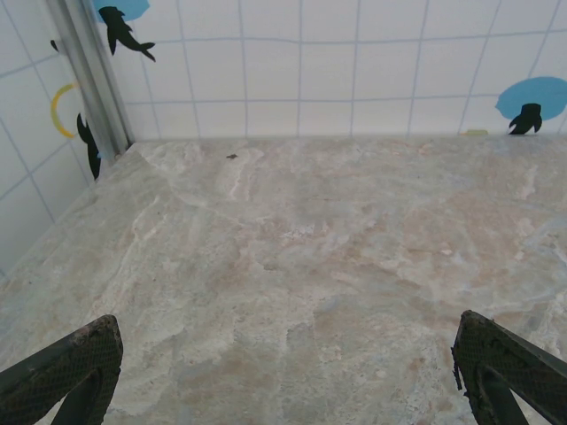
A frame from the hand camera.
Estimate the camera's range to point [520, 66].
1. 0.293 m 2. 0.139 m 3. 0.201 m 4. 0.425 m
4. 0.425 m
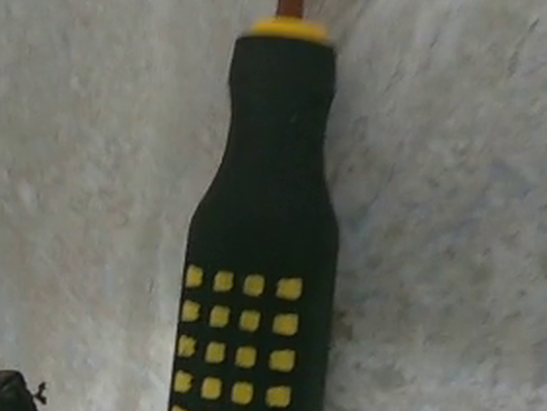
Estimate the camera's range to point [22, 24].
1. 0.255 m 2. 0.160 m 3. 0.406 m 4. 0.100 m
2. 0.160 m
